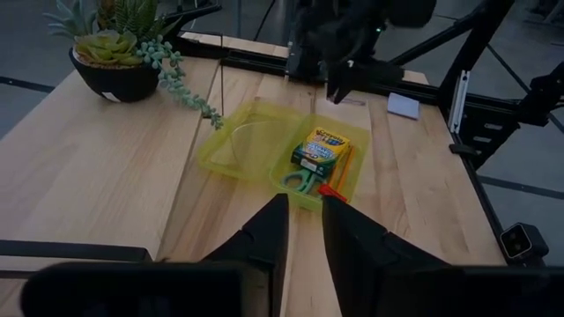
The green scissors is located 40.2 cm from the end effector's fingertips.
